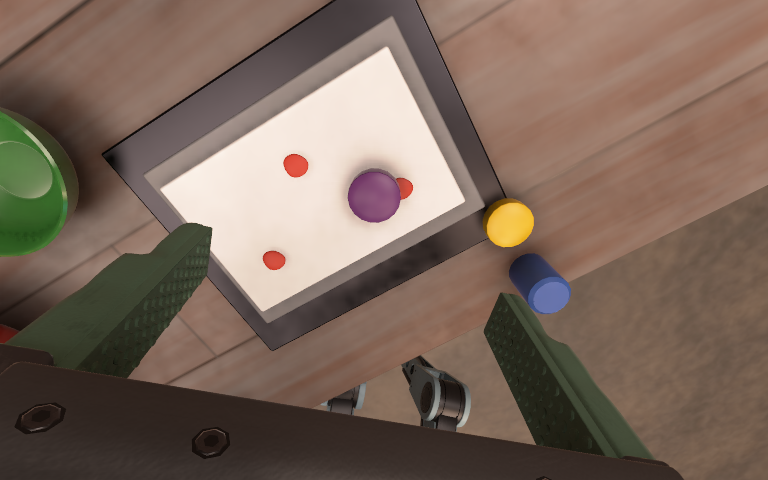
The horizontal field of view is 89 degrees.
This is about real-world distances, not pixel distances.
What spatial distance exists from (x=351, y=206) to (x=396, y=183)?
3.8 cm

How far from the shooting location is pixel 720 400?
154.0cm

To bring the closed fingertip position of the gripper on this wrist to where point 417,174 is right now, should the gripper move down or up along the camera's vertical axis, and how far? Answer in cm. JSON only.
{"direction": "up", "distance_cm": 6.8}

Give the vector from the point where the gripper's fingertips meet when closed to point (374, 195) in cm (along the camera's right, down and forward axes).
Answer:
(0.3, -4.9, 13.8)

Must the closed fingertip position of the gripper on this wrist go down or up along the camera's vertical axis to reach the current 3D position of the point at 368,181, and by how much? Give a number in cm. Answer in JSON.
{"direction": "up", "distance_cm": 5.9}

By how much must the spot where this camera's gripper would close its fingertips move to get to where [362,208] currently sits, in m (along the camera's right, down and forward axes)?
(-0.006, -0.040, 0.142)

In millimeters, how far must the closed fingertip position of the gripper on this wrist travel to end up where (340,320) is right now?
234

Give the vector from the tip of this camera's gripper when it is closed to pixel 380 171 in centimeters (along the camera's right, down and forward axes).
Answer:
(0.7, -6.7, 13.8)

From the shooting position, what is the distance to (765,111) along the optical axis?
321 mm

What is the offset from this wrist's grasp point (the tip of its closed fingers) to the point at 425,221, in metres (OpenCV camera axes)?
(0.044, -0.032, 0.169)

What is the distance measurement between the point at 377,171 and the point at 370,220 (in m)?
0.038

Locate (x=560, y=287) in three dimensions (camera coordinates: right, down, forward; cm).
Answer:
(14.2, 3.8, 31.6)

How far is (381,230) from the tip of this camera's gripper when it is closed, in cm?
17.2

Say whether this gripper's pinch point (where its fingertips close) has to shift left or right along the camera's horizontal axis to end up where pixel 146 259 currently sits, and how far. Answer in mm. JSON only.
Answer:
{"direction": "left", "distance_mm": 56}

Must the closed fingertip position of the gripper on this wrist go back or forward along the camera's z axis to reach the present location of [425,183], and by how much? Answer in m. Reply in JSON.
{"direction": "forward", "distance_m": 0.157}

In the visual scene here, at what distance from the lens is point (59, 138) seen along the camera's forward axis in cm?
29.8

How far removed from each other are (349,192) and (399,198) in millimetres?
37

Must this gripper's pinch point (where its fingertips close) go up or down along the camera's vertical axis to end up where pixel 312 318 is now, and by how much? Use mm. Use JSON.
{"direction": "down", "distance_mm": 57}

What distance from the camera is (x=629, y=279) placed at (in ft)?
4.260

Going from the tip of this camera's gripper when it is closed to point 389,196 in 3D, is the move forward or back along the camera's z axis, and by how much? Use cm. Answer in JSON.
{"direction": "forward", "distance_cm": 13.8}
